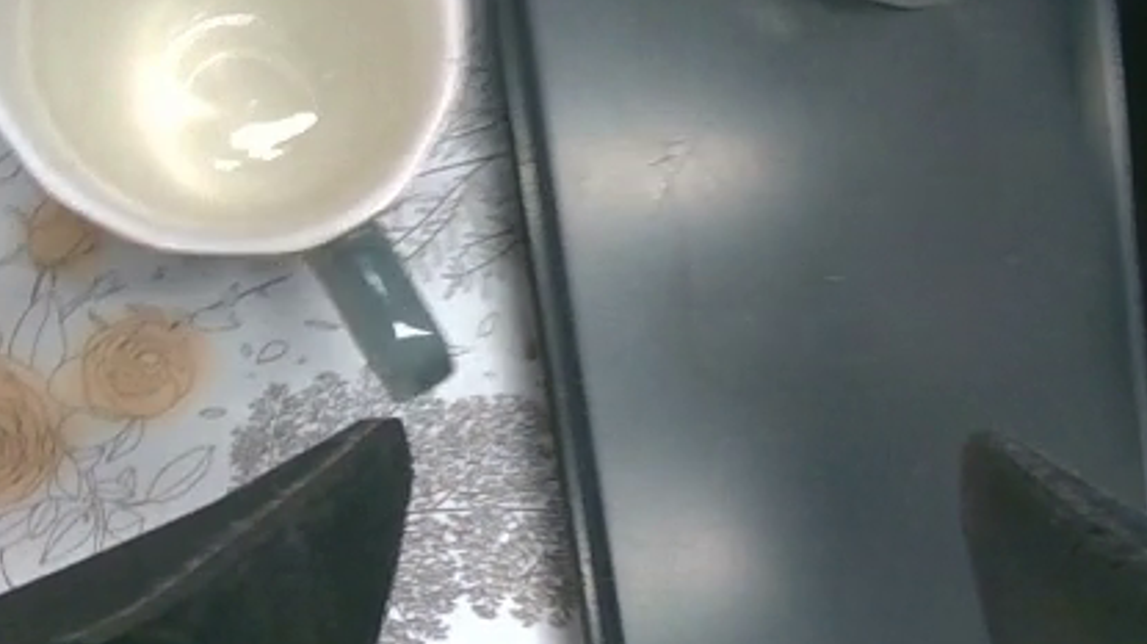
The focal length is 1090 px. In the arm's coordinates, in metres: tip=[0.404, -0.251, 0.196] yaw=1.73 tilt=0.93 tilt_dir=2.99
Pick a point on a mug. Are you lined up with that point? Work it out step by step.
Mug: at (205, 6)
Spot straight below the gripper: (455, 374)
Offset right in the image ≈ -0.066 m
Offset up in the image ≈ 0.098 m
Image right, in the arm's axes = (cos(yaw), sin(yaw)) = (cos(1.73), sin(1.73)) = (-0.159, 0.987)
Image up, in the arm's axes = (-sin(yaw), cos(yaw)) = (-0.987, -0.159)
Move = offset right · image right + offset up · image up = -0.066 · (-0.159, 0.987) + 0.098 · (-0.987, -0.159) = (-0.086, -0.081) m
New position = tip + move = (0.404, -0.251) + (-0.086, -0.081) = (0.318, -0.332) m
Length of the move = √((-0.086)² + (-0.081)²) = 0.118 m
Lined up (within 0.02 m)? 0.118 ≥ 0.02, so no
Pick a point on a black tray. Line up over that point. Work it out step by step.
Black tray: at (844, 233)
Spot straight below the gripper: (455, 374)
Offset right in the image ≈ 0.125 m
Offset up in the image ≈ 0.044 m
Image right, in the arm's axes = (cos(yaw), sin(yaw)) = (cos(1.73), sin(1.73)) = (-0.159, 0.987)
Image up, in the arm's axes = (-sin(yaw), cos(yaw)) = (-0.987, -0.159)
Move = offset right · image right + offset up · image up = 0.125 · (-0.159, 0.987) + 0.044 · (-0.987, -0.159) = (-0.063, 0.116) m
New position = tip + move = (0.404, -0.251) + (-0.063, 0.116) = (0.341, -0.135) m
Length of the move = √((-0.063)² + 0.116²) = 0.132 m
Lined up before the move (within 0.02 m)? 0.132 ≥ 0.02, so no
